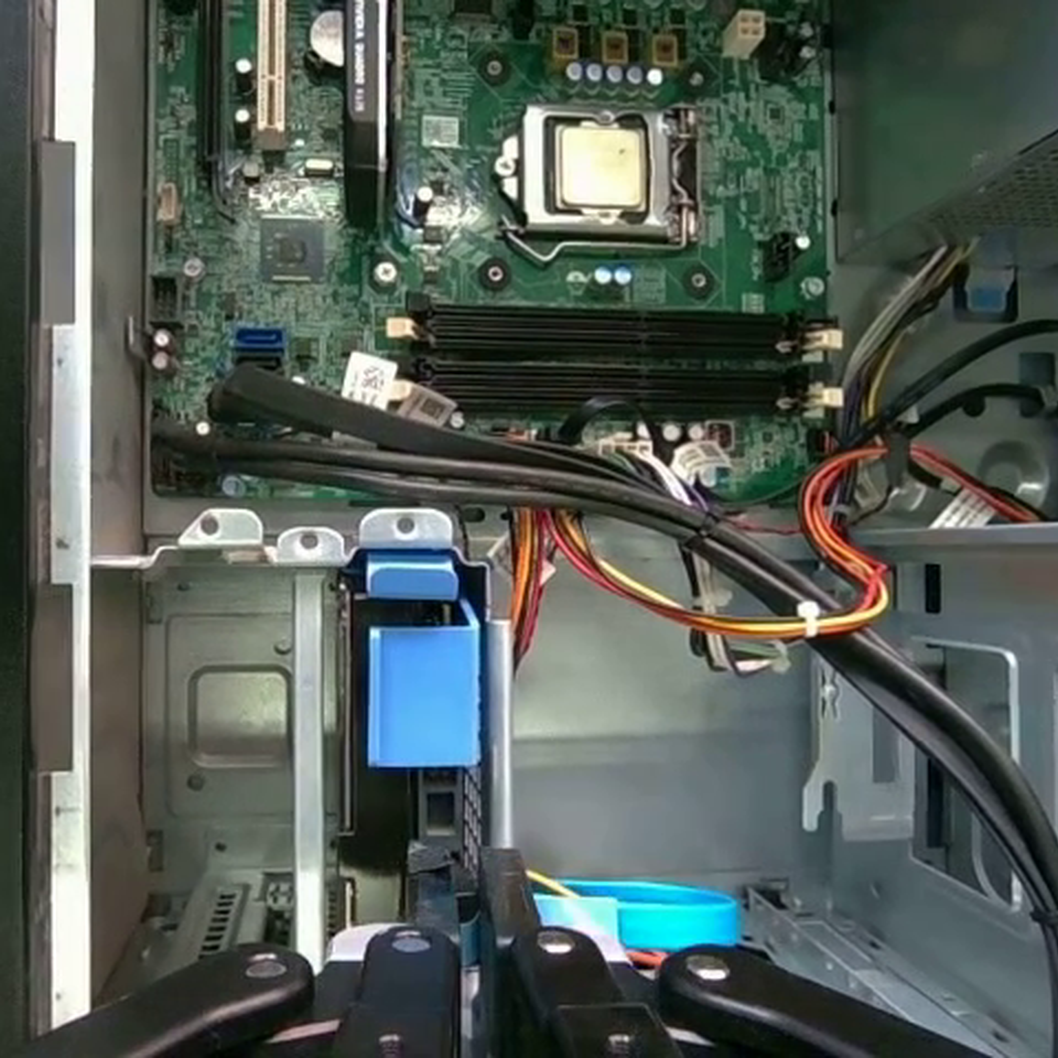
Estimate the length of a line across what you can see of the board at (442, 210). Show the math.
Actual size ≈ 24.4 cm
Opposite edges: (155, 210), (825, 210)
Size in pixels = 825 − 155 = 670 px
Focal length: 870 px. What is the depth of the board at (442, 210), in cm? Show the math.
Distance = focal length × actual size / size in pixels = 870 × 24.4 / 670 = 31.7 cm
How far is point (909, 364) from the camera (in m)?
0.33
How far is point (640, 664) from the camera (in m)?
0.33
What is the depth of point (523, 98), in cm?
31.2
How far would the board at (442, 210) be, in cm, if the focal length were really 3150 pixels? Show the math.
Distance = focal length × actual size / size in pixels = 3150 × 24.4 / 670 = 114.7 cm
